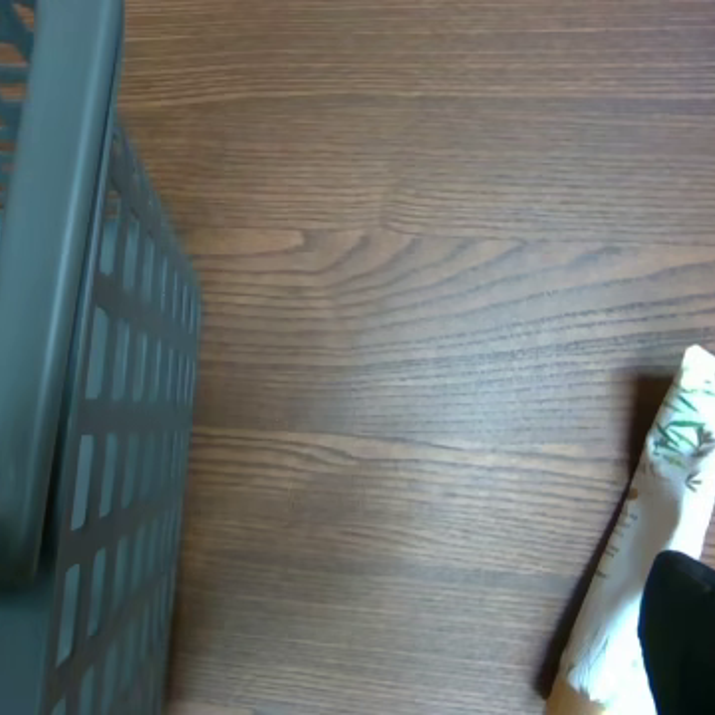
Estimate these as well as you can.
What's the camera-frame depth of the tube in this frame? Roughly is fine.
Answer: 331 mm
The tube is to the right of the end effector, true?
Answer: Yes
